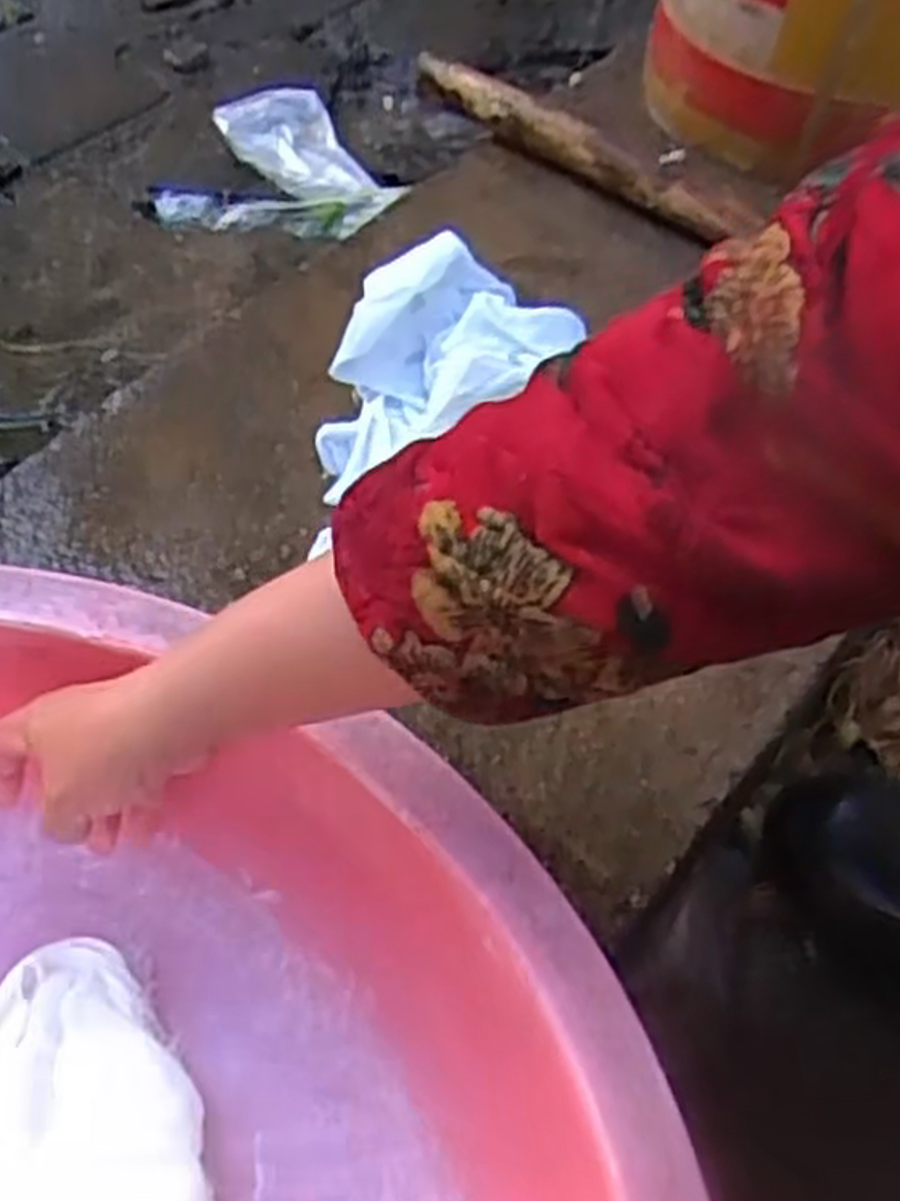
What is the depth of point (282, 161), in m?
1.067
